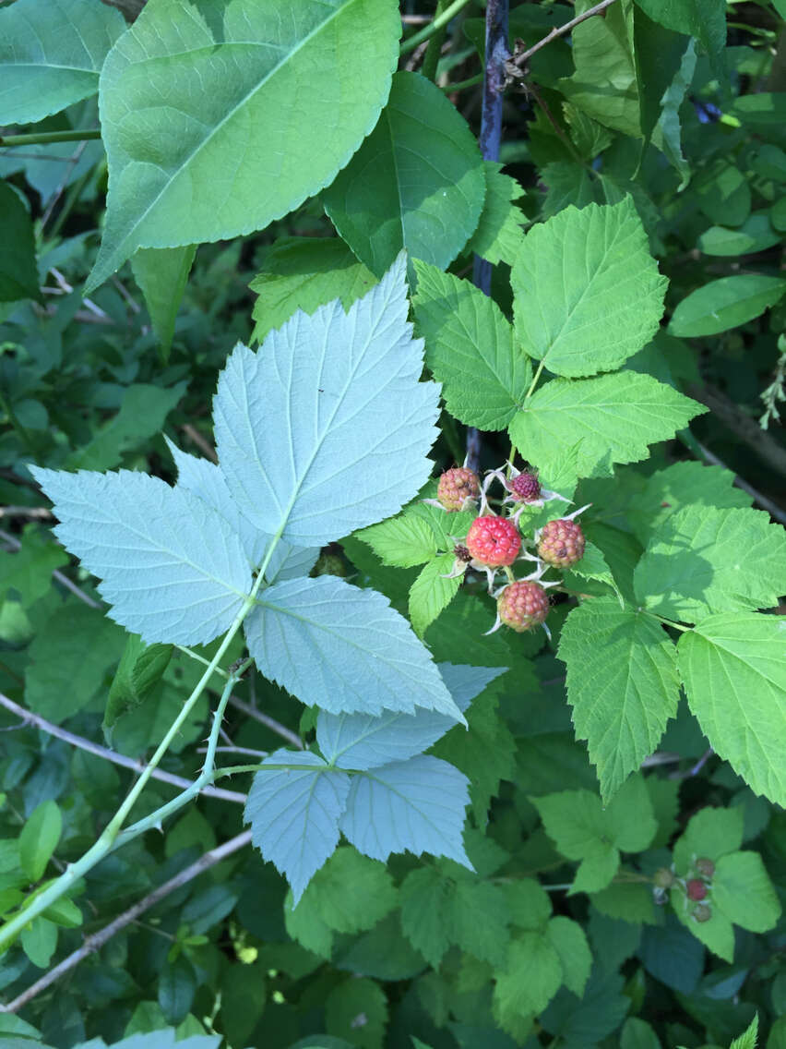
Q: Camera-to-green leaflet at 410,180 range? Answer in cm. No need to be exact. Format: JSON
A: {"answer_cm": 35}
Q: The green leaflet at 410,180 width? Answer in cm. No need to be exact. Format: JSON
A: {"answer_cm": 6}
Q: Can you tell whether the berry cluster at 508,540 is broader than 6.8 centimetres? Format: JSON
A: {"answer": false}
